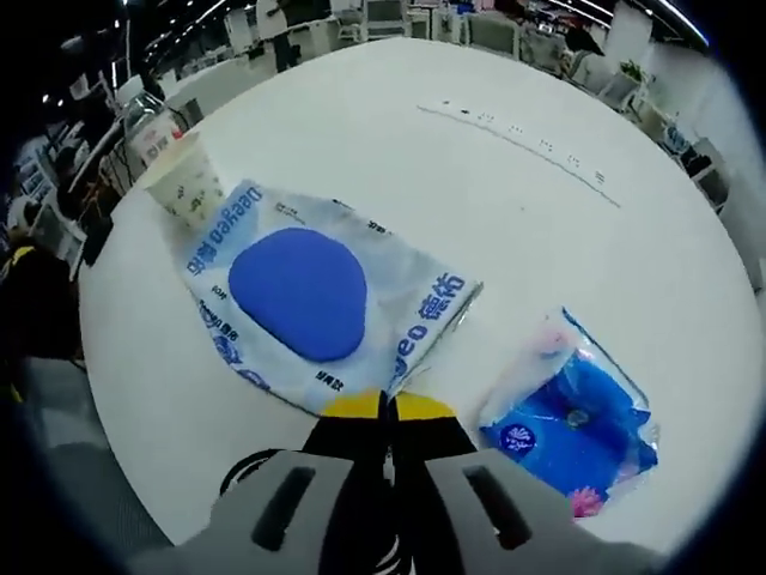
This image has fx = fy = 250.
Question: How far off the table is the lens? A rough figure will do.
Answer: The camera is at 6 inches.

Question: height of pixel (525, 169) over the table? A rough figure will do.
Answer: It's 0 inches up.

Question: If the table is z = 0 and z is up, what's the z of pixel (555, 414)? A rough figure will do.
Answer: It's 1 inch up.

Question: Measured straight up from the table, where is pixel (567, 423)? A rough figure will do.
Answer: Its height is 1 inch.

